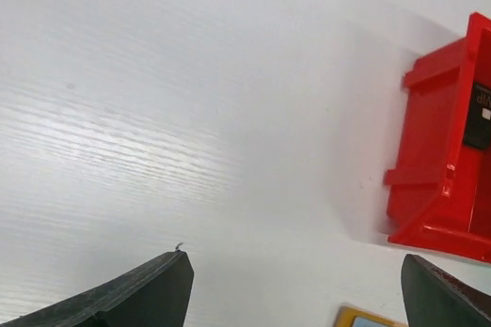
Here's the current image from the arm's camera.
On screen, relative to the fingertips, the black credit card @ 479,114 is higher.
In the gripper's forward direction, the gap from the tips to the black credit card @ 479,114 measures 9.5 inches.
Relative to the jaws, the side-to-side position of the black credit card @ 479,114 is 6.6 inches to the right.
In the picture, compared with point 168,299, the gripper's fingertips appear higher.
